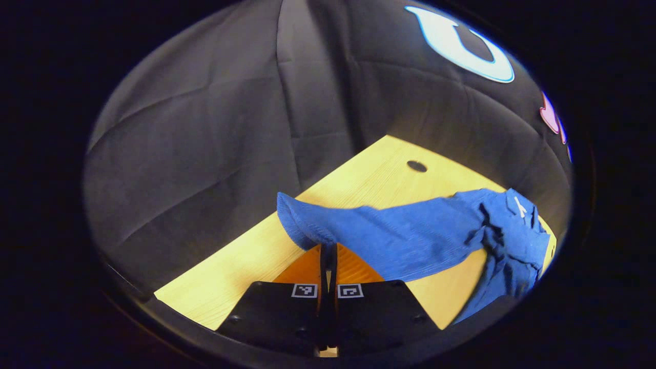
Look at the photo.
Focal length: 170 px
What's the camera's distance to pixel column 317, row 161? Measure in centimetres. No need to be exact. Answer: 59 centimetres
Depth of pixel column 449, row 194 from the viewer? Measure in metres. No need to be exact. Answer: 0.26 metres
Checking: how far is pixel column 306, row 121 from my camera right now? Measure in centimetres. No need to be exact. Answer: 48 centimetres
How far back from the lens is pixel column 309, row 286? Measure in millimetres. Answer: 73 millimetres
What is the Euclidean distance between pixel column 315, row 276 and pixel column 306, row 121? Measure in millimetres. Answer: 500 millimetres
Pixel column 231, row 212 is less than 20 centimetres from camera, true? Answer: No
